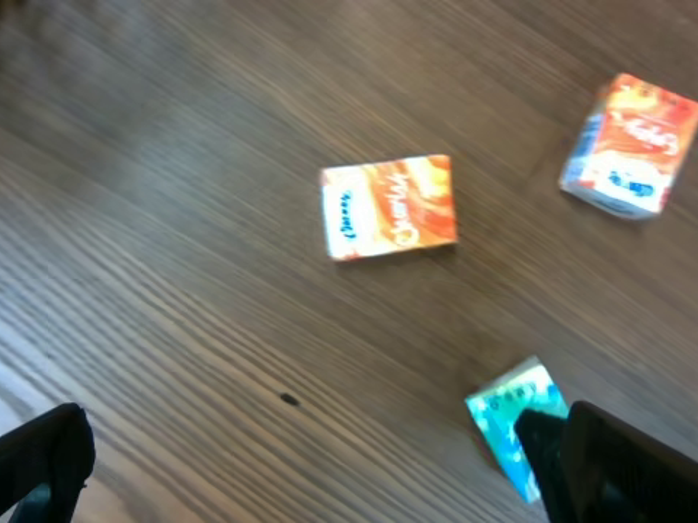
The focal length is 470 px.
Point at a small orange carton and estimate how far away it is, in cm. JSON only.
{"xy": [387, 201], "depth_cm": 26.2}
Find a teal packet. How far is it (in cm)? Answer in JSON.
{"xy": [522, 391], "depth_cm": 27.8}
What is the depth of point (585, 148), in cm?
28.5
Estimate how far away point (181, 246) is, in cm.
28.3
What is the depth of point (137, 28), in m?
0.279
